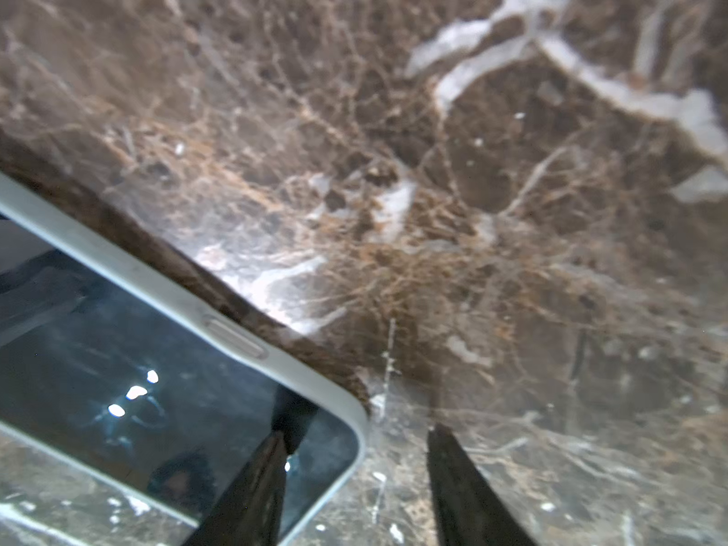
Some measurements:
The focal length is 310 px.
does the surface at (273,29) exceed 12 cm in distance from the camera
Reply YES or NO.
NO.
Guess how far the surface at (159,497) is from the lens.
11 cm.
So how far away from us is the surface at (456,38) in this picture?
7 cm.
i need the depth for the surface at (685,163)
7 cm.
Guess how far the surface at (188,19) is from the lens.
7 cm.
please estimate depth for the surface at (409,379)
10 cm.
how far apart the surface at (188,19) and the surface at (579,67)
9 cm.
